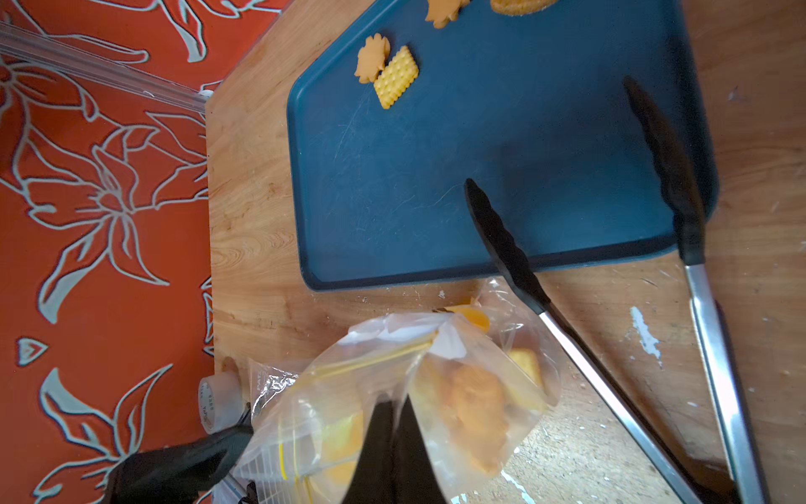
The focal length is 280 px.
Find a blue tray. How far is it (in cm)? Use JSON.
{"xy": [513, 114], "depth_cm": 21.4}
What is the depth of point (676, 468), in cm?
14.9
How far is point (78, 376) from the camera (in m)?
0.506
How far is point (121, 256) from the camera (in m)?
0.565
